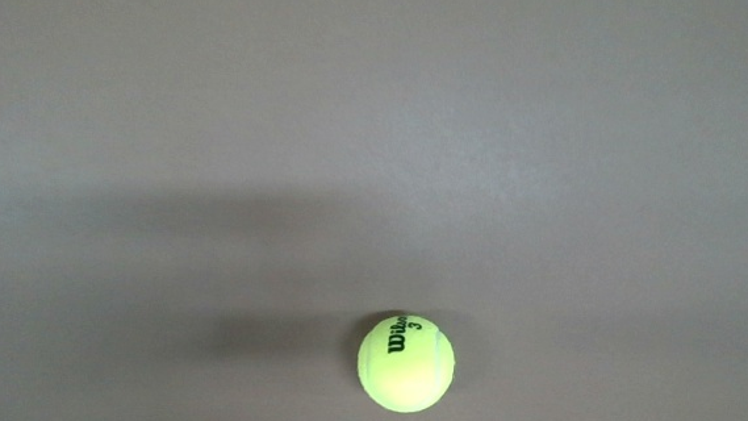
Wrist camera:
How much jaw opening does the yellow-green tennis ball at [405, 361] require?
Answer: 6 cm.
